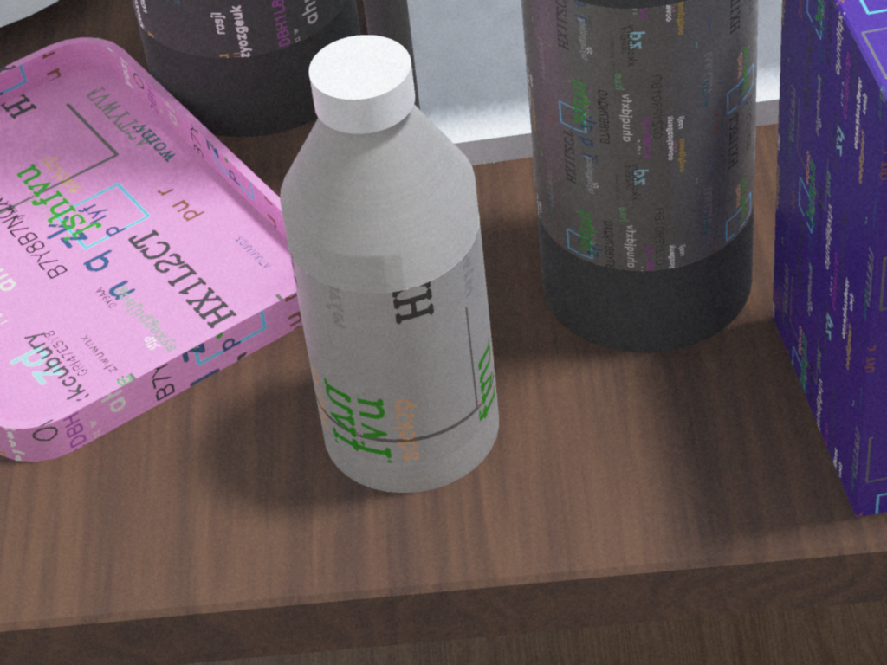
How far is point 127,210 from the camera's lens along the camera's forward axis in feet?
2.73

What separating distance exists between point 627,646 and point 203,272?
864 mm

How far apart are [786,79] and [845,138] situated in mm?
63

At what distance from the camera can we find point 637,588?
0.70 metres

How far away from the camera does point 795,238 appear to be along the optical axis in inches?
27.97

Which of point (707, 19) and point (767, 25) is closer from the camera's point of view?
point (707, 19)

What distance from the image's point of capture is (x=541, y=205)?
746mm

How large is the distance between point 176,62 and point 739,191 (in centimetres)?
24.3

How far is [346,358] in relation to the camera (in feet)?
2.24

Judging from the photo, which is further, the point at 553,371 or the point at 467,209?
the point at 553,371

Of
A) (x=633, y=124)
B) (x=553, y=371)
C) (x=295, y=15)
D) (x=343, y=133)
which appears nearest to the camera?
(x=343, y=133)

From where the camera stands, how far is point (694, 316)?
2.466 feet

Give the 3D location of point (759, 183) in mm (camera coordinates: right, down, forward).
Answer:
(119, -57, 818)

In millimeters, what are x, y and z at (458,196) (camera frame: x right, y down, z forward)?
(5, -41, 656)

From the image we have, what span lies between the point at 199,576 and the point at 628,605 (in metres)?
0.14

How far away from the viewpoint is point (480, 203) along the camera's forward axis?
2.703 feet

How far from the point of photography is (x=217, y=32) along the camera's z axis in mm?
827
